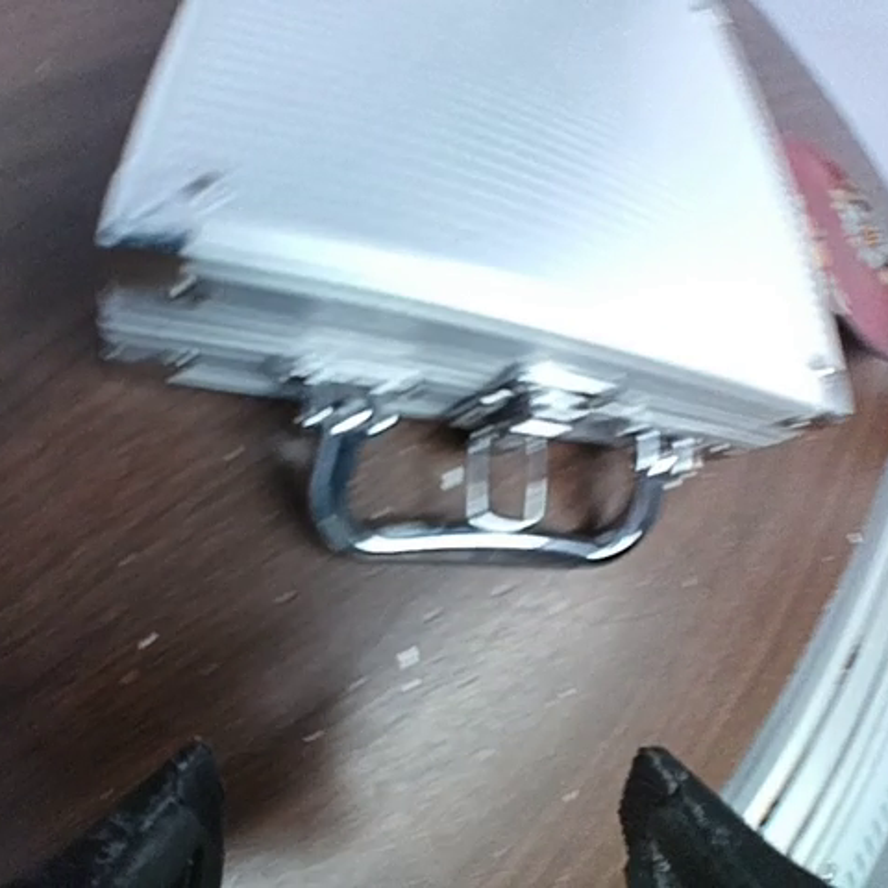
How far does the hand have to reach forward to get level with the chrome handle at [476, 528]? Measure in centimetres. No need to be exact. 8 centimetres
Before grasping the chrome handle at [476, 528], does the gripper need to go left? no
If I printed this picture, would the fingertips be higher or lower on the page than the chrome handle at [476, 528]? lower
